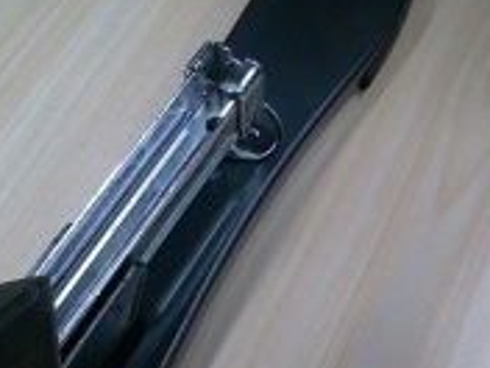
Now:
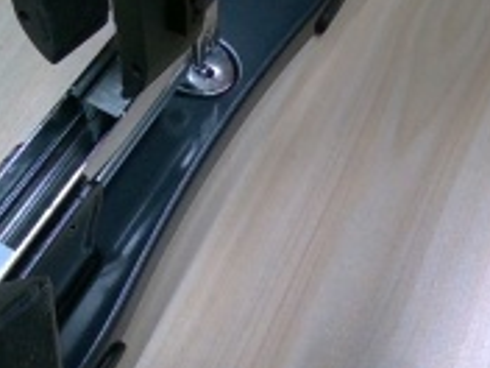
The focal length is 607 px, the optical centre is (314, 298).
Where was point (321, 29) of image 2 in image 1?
[364, 85]
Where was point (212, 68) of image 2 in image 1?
[257, 132]
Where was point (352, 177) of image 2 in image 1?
[392, 239]
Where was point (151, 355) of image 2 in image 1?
out of view
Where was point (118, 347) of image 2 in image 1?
out of view
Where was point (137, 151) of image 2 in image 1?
[181, 218]
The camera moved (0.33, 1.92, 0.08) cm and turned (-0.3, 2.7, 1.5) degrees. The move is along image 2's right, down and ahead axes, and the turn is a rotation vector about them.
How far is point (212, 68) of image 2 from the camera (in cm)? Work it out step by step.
Same point in image 1: (257, 132)
Lens distortion: small
Corrected for the turn = (257, 132) rotated by (0.3, -2.7, -1.5) degrees = (223, 130)
Parallax in y = 130 - 68 = 62 px
Pixels from centre = 130 - 298 = -168 px
Depth = (focal length * move down - pixels from centre * move ahead) / parallax = (607 * 1.92 - (-168) * 0.08) / 62 = (1165.44 - (-13.44)) / 62 = 1178.88 / 62 = 19.0 cm
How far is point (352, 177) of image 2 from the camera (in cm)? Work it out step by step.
Same point in image 1: (392, 239)
Lens distortion: small
Corrected for the turn = (392, 239) rotated by (0.3, -2.7, -1.5) degrees = (362, 234)
Parallax in y = 234 - 177 = 57 px
Pixels from centre = 234 - 298 = -64 px
Depth = (focal length * move down - pixels from centre * move ahead) / parallax = (607 * 1.92 - (-64) * 0.08) / 57 = (1165.44 - (-5.12)) / 57 = 1170.56 / 57 = 20.5 cm
